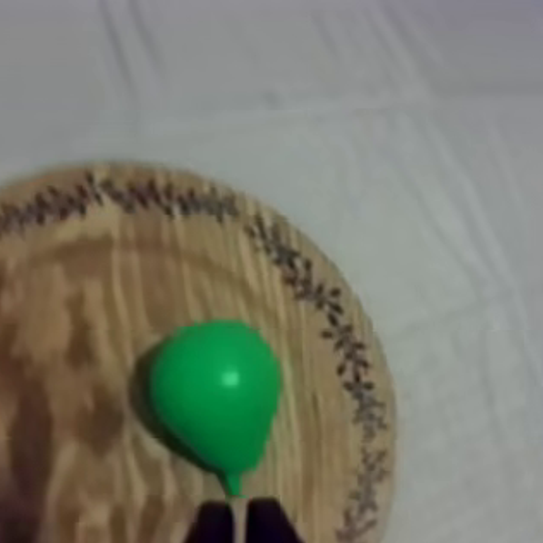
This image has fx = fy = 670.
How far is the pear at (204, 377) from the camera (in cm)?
34.7
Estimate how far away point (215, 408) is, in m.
0.327
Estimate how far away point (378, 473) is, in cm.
37.9
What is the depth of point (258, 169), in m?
0.435
